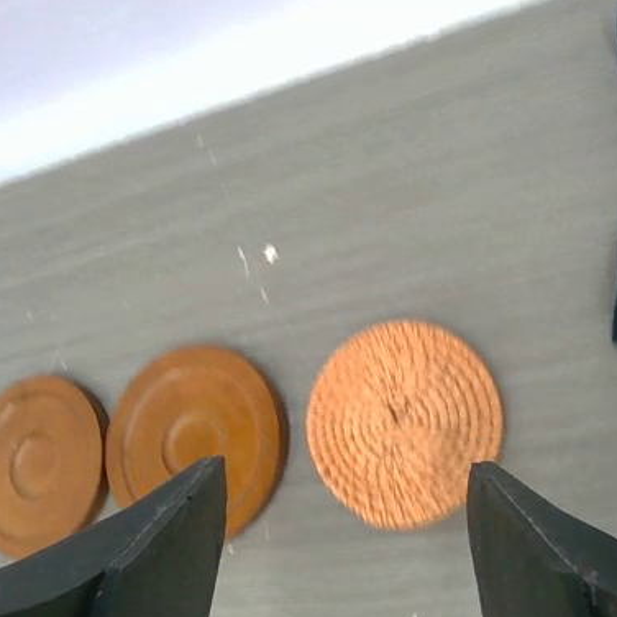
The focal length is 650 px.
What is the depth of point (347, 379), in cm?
32.4
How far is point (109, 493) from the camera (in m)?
0.370
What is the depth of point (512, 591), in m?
0.106
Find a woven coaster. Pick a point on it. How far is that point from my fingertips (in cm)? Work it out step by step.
Where the fingertips would meet: at (344, 473), depth ≈ 14.9 cm
Woven coaster: at (404, 406), depth ≈ 30.9 cm
Ahead = object depth - fingertip depth = 30.9 - 14.9 = 16.0 cm
Right of the fingertips ≈ 2.6 cm
Down from the fingertips ≈ -1.3 cm
Distance = √(ahead² + right² + down²) = √(16.0² + 2.6² + (-1.3)²) = 16.3 cm
